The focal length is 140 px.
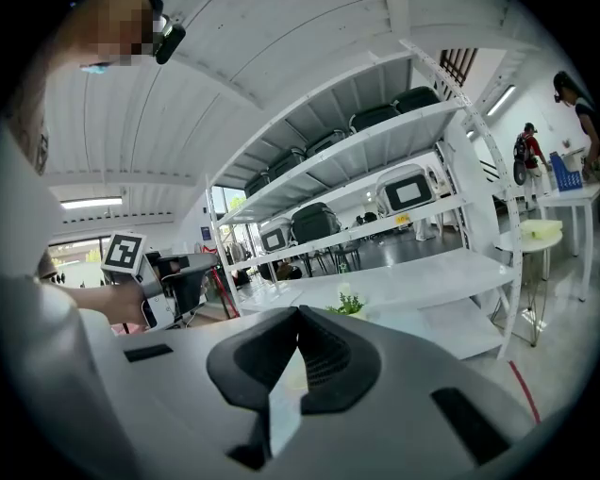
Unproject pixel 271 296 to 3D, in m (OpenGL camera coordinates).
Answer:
(-0.257, -0.508, -1.215)

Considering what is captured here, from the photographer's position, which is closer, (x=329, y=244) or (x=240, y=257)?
(x=329, y=244)

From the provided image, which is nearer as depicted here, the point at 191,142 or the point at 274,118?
the point at 274,118

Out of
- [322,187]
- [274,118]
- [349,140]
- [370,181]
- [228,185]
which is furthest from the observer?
[370,181]

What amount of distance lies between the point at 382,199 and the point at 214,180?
1.403m

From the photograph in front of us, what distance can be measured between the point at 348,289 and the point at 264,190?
786 millimetres

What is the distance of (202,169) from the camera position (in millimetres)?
2261

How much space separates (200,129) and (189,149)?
452 millimetres

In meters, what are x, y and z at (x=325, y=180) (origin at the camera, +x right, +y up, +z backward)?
(0.203, 0.464, -1.051)

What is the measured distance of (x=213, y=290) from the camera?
3522 millimetres

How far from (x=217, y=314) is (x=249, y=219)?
2.226 meters

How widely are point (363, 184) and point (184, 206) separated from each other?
5.746 meters

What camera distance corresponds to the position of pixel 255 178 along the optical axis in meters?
1.064

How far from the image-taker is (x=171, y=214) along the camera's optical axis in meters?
3.348

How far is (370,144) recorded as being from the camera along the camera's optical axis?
65.1cm

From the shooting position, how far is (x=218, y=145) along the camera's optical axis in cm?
187.1

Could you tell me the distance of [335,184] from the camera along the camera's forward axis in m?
1.202

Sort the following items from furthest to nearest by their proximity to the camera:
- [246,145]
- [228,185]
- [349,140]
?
[228,185] → [246,145] → [349,140]

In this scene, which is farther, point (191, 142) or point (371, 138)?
point (191, 142)

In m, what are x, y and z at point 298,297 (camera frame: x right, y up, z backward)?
(-0.011, -0.437, -1.037)

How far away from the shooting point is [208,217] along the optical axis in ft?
14.920

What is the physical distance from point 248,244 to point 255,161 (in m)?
4.580

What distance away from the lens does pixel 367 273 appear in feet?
3.581
